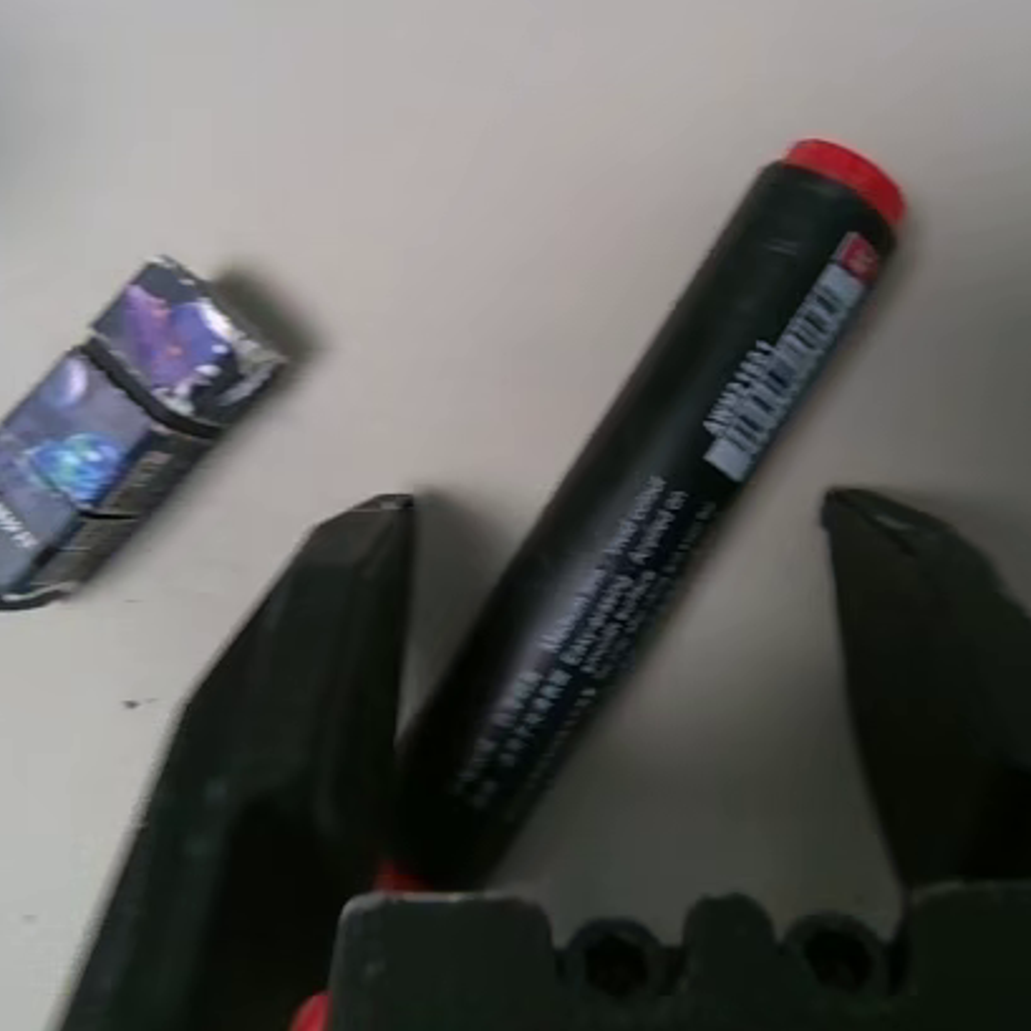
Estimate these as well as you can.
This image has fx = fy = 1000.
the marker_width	2 centimeters
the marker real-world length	9 centimeters
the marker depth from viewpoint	11 centimeters
